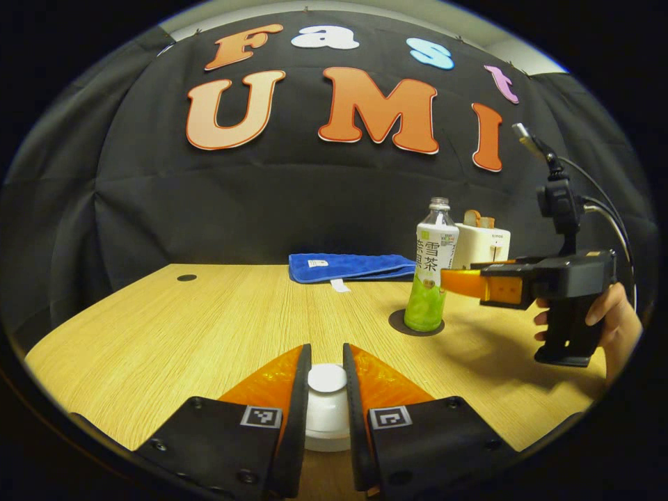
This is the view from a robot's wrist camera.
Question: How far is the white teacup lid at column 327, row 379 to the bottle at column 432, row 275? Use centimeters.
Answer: 23.9 cm.

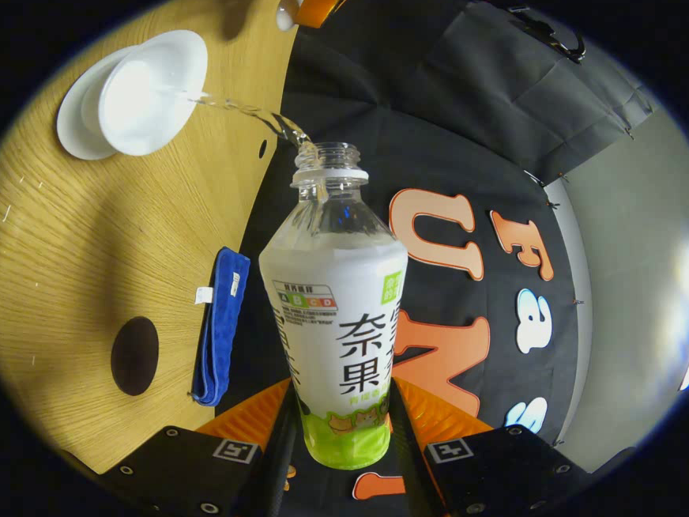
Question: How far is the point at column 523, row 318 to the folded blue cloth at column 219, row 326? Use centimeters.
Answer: 81.1 cm.

